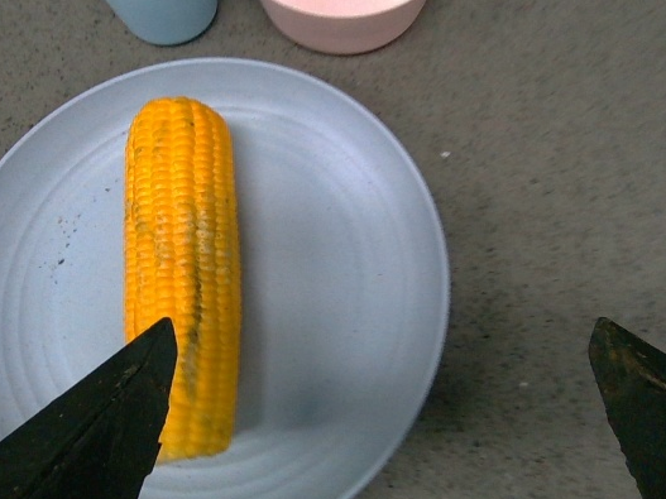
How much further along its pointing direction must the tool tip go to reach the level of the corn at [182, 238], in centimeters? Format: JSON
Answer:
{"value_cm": 9.2}
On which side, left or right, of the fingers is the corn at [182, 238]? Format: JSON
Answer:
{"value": "left"}
